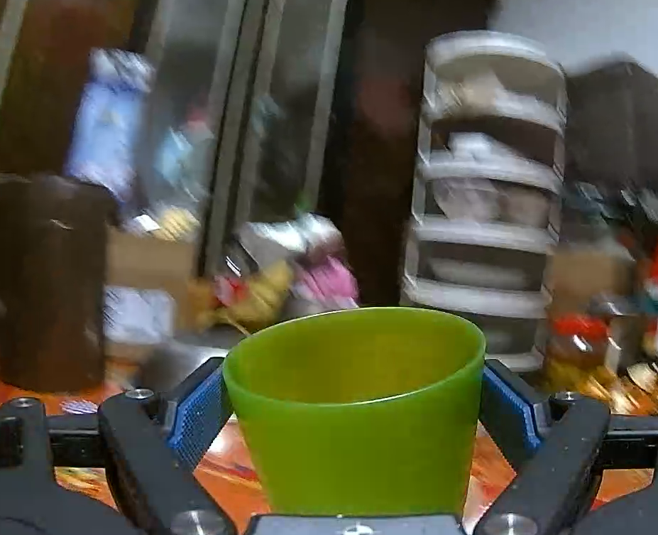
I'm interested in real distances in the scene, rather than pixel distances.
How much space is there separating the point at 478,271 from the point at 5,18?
1180 mm

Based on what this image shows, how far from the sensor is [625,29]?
1353 millimetres

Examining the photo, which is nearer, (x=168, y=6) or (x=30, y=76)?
(x=30, y=76)

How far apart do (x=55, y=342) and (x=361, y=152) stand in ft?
3.763

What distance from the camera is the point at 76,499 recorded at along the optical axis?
0.062m

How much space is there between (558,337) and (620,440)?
2.262ft

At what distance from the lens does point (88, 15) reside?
3.597 ft

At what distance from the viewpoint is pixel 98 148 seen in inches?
43.47

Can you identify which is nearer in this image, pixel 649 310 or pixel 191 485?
pixel 191 485

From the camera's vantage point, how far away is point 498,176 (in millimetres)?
748

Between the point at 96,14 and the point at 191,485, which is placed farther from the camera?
the point at 96,14

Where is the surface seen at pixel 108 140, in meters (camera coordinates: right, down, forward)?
(-0.510, -0.288, 1.122)

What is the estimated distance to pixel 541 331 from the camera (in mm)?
804

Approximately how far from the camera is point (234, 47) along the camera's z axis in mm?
1323

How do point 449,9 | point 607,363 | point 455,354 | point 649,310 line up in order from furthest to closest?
point 449,9 → point 649,310 → point 607,363 → point 455,354

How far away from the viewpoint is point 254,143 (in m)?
1.388

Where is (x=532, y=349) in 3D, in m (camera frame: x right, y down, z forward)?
(0.330, 0.136, 0.810)

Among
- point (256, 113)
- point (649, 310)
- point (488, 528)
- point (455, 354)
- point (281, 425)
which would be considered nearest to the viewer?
point (488, 528)

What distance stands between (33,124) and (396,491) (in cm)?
124.0

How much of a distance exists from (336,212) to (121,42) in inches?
30.03

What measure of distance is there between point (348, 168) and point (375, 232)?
0.217m

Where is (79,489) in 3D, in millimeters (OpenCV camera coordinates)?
(-196, 174, 355)

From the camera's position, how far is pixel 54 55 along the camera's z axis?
1.065 meters
